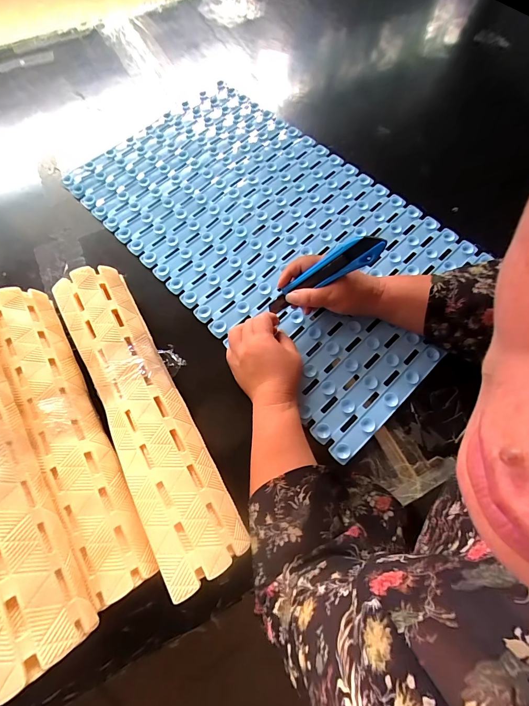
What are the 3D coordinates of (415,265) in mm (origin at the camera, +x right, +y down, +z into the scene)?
(255, -146, 527)

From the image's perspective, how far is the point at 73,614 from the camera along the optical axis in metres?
0.28

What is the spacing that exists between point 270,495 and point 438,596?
20.3 cm

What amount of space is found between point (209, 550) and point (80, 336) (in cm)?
30.5

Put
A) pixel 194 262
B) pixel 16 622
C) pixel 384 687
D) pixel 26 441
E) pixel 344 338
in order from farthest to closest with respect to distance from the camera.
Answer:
pixel 194 262, pixel 344 338, pixel 26 441, pixel 16 622, pixel 384 687

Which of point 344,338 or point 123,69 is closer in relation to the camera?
point 344,338

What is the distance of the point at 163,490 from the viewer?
337 millimetres

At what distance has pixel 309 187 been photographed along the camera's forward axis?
2.154ft

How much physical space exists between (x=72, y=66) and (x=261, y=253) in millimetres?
816

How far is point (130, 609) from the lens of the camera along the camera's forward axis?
0.37 m

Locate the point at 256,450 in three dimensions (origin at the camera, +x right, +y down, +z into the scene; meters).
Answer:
(-0.010, 0.118, 0.376)

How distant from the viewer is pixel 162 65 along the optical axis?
95.6 cm

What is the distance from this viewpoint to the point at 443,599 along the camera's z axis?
0.16m

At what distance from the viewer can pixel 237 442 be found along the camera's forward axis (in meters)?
0.54

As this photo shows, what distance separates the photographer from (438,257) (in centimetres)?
53.1

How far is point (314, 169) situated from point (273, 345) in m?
0.50

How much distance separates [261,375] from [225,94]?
1075mm

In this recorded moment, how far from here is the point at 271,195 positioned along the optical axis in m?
0.65

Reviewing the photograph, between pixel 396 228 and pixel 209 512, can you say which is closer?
pixel 209 512

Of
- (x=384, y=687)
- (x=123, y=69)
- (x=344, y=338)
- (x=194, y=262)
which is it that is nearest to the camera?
(x=384, y=687)

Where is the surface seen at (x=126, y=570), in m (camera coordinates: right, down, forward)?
(-0.143, 0.226, 0.323)

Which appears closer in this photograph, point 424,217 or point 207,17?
point 424,217

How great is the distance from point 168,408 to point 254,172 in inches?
22.48
